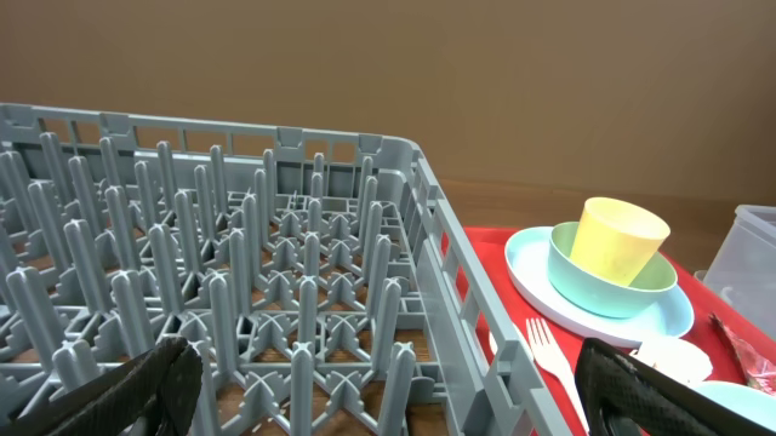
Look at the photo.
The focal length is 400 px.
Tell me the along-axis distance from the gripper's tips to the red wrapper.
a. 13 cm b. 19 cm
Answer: b. 19 cm
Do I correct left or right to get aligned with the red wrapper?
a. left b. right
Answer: b. right
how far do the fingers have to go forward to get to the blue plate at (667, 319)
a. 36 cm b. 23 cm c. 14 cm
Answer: b. 23 cm
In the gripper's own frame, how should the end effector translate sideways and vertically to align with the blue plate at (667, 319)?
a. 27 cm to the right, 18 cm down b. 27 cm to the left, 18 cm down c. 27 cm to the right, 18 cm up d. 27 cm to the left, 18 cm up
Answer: a. 27 cm to the right, 18 cm down
